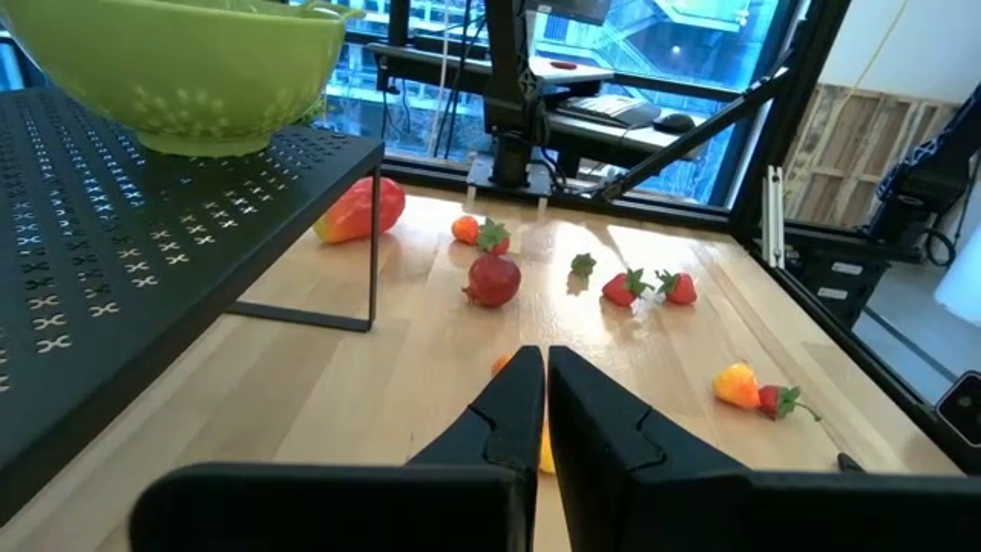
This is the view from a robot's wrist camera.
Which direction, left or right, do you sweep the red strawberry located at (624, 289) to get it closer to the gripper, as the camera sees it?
Left.
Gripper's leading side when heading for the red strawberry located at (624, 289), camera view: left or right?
Right.
